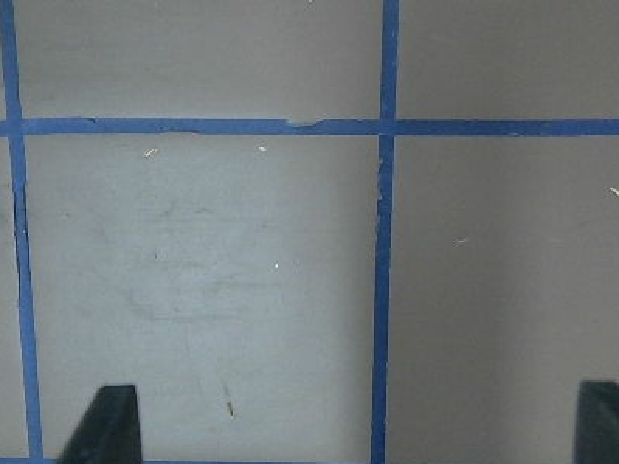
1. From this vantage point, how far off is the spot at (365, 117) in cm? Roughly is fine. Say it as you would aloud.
forty-six centimetres
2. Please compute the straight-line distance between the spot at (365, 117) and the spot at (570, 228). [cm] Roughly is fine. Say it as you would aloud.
fifteen centimetres
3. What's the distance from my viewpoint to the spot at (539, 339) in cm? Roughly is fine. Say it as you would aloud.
forty-nine centimetres
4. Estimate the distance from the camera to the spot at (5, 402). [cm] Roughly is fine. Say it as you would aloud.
fifty-one centimetres
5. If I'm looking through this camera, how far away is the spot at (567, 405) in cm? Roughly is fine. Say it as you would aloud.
fifty centimetres
